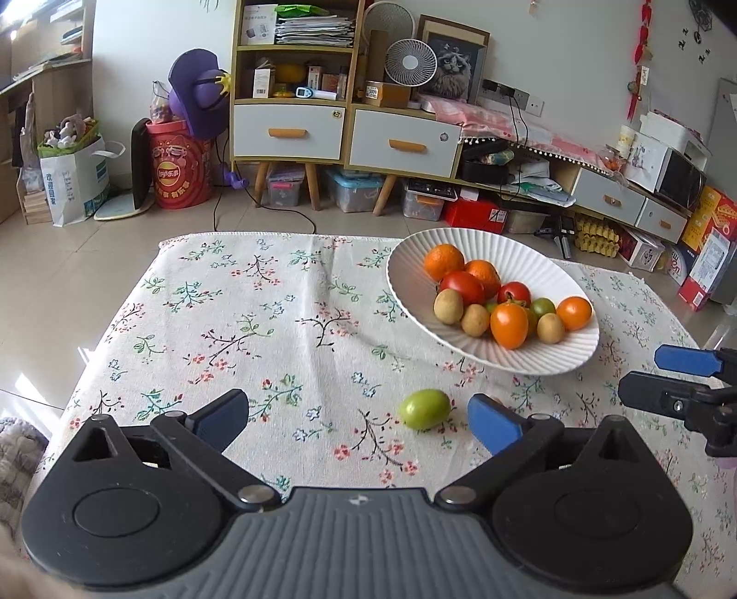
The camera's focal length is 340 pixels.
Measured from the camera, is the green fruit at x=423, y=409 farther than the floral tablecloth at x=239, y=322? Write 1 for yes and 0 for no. 0
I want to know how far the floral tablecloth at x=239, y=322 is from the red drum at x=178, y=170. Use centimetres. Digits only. 108.2
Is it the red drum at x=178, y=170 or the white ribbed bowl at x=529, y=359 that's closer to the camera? white ribbed bowl
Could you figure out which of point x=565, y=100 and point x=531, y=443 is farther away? point x=565, y=100
